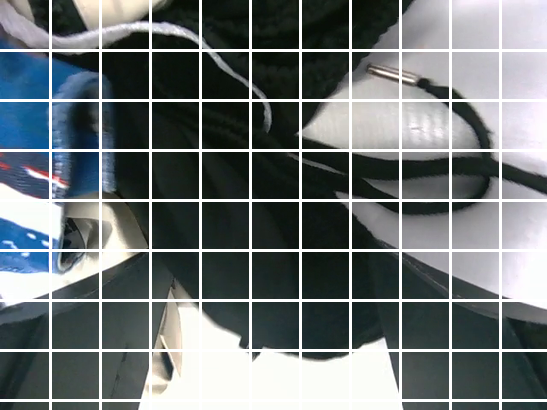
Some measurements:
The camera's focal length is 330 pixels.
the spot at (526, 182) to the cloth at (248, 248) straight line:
0.103 m
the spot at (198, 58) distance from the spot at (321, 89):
0.052 m
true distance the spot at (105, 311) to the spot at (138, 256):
0.033 m
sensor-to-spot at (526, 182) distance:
0.117 m
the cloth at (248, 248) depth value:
0.127 m
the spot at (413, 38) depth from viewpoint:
0.128 m
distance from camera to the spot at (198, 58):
0.133 m
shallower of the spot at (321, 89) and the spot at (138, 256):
the spot at (138, 256)
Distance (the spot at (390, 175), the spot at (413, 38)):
0.054 m
